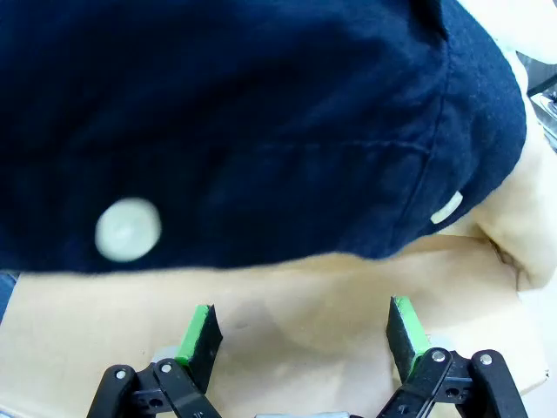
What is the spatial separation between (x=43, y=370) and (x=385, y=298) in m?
0.348

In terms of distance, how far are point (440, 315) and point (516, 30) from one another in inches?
21.03

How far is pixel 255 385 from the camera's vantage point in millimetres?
225

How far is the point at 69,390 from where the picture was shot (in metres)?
0.215

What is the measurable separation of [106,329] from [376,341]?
9.92 inches

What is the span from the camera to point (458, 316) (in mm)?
251

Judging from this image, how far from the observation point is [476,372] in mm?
101

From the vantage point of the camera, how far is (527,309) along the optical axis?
0.244 meters

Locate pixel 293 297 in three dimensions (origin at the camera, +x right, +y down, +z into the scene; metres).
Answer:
(0.008, 0.066, 0.281)

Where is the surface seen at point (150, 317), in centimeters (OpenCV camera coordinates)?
(-12.7, 8.8, 27.2)

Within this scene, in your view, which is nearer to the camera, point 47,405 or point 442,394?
point 442,394

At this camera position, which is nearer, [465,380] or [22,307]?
[465,380]

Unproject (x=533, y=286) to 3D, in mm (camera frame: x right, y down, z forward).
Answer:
(267, 66, 259)

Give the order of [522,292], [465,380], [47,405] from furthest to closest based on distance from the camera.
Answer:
[522,292]
[47,405]
[465,380]

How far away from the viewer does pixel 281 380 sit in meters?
0.227

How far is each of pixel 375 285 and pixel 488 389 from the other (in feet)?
0.636

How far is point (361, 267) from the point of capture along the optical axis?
29.9 cm

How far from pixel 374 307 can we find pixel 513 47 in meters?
0.577

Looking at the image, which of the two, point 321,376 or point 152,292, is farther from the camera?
point 152,292

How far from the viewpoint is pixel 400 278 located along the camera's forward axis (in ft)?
0.941

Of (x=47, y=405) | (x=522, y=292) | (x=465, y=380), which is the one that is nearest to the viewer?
(x=465, y=380)

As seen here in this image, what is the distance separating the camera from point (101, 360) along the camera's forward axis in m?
0.239

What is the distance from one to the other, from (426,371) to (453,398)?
0.019 m
